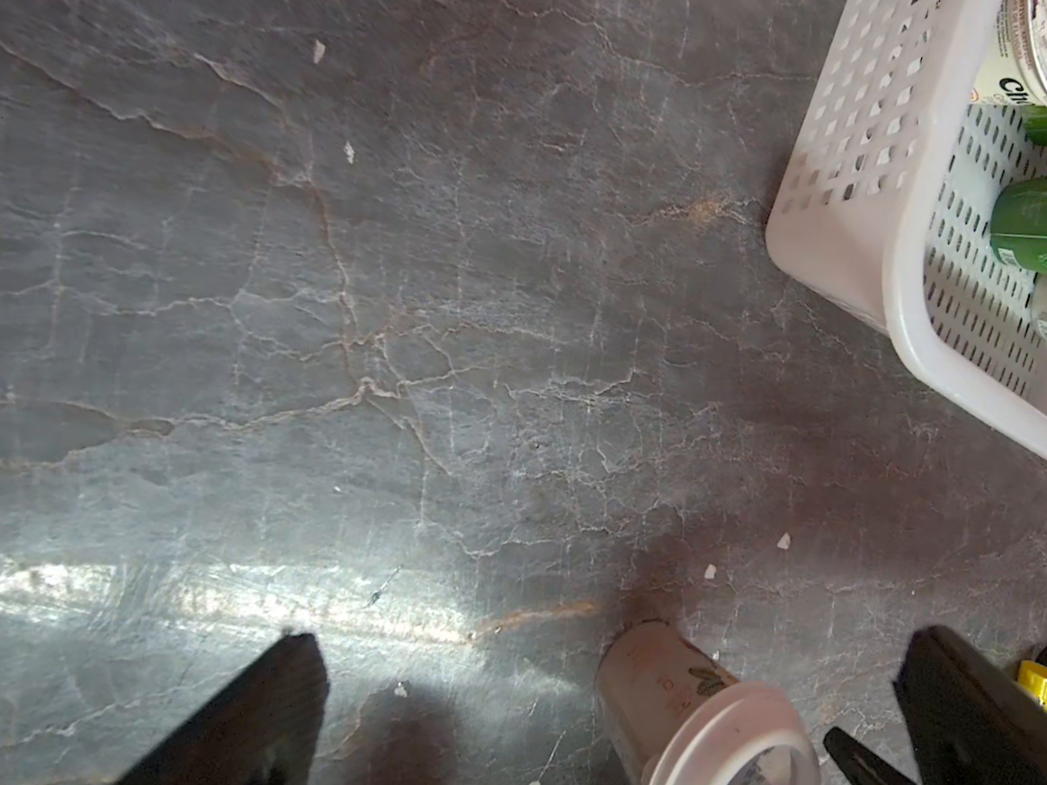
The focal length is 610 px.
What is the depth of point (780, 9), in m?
0.273
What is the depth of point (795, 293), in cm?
30.0
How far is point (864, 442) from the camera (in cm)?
33.9
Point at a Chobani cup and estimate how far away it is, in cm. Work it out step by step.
Position in the image: (707, 735)
Endpoints: (623, 768), (798, 718)
Apparent size = sqrt((798 - 623)^2 + (768 - 718)^2) = 182 px
Physical size: about 6.7 cm
Distance = focal length * physical size / apparent size = 610 * 6.7 / 182 = 22.5 cm
